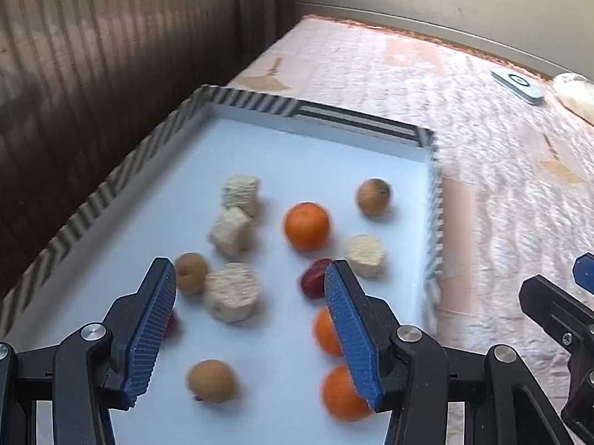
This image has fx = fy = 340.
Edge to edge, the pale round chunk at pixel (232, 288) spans 3 centimetres.
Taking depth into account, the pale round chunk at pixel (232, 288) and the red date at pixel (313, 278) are 5 centimetres apart.
